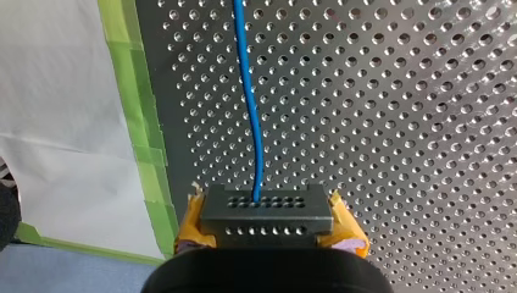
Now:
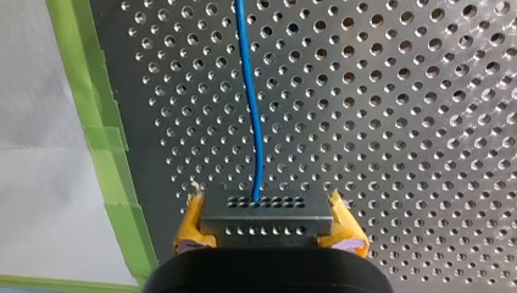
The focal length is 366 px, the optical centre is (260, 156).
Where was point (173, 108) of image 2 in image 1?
[207, 141]
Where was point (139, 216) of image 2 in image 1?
[172, 212]
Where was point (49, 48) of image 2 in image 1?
[109, 85]
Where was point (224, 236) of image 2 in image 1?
moved
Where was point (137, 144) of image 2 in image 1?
[175, 163]
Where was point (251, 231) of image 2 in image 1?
moved
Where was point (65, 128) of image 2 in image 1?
[117, 143]
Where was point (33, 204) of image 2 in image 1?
[84, 192]
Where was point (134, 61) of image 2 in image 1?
[179, 105]
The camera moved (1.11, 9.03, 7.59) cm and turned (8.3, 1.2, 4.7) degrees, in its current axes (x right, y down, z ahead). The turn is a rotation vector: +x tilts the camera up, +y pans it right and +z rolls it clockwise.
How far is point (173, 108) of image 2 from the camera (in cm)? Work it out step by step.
Same point in image 1: (207, 141)
Lens distortion: small
Without the rotation = (207, 141) rotated by (-8.3, -1.2, -4.7) degrees = (200, 199)
Shift in y = 199 - 108 = 91 px
Pixels from centre = 199 - 156 = 43 px
Depth = (focal length * move down - pixels from centre * move ahead) / shift = (366 * 9.03 - 43 * 7.59) / 91 = (3304.98 - 326.37) / 91 = 2978.61 / 91 = 32.7 cm
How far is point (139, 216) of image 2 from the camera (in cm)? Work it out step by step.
Same point in image 1: (172, 212)
Lens distortion: small
Without the rotation = (172, 212) rotated by (-8.3, -1.2, -4.7) degrees = (168, 276)
Shift in y = 276 - 216 = 60 px
Pixels from centre = 276 - 156 = 120 px
Depth = (focal length * move down - pixels from centre * move ahead) / shift = (366 * 9.03 - 120 * 7.59) / 60 = (3304.98 - 910.8) / 60 = 2394.18 / 60 = 39.9 cm
